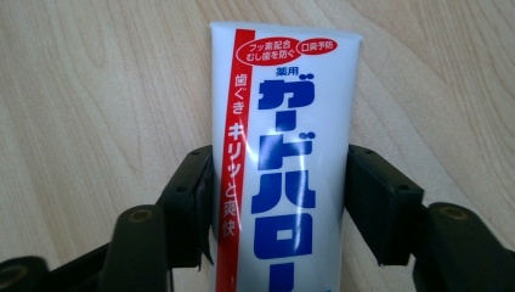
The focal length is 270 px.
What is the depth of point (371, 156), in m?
0.08
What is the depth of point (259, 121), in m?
0.08
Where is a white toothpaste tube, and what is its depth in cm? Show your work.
Position in the image: (286, 151)
Opposite edges: (213, 156), (345, 156)
Span in pixels = 345 − 213 = 132 px
Real span ≈ 4.2 cm
Distance from the camera = focal length × real span ÷ span in pixels = 270 × 4.2 ÷ 132 = 8.6 cm
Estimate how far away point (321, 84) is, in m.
0.08
